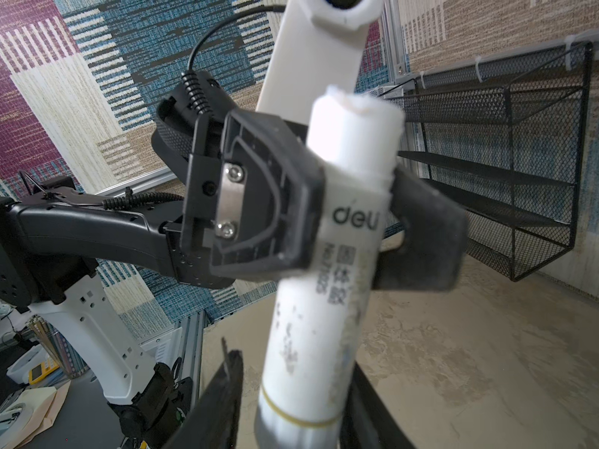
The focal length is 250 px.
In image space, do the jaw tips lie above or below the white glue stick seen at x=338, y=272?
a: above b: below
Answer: b
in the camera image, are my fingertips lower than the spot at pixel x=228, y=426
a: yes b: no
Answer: b
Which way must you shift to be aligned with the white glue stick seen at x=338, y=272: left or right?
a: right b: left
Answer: a
